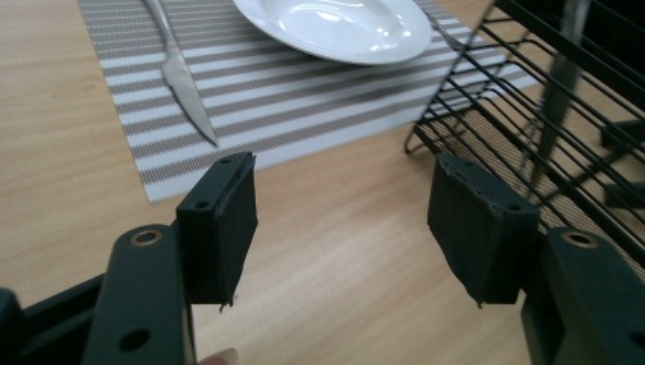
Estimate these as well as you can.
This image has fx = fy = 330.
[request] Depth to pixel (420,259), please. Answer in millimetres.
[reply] 215
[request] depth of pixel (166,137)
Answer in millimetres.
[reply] 232
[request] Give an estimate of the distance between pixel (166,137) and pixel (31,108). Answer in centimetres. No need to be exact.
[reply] 9
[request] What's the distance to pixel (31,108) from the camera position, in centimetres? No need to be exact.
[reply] 22
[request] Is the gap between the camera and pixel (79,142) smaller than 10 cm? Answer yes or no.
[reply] no
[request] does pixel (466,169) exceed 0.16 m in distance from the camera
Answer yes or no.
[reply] no
